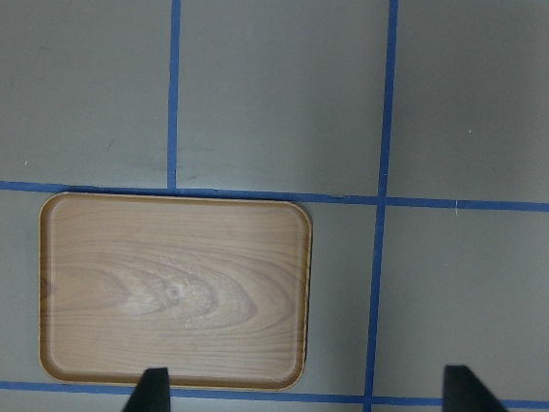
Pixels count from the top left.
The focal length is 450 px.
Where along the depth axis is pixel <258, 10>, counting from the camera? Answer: About 506 millimetres from the camera.
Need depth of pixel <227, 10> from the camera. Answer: I'd estimate 505 millimetres.
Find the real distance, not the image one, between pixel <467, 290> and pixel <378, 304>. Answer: Roughly 107 millimetres in a straight line.
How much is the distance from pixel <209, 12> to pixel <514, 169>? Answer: About 394 millimetres, straight-line.
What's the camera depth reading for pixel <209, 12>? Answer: The camera is 505 millimetres from pixel <209, 12>.
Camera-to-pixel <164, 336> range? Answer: Roughly 527 millimetres from the viewpoint.
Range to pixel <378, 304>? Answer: Somewhere near 531 millimetres.
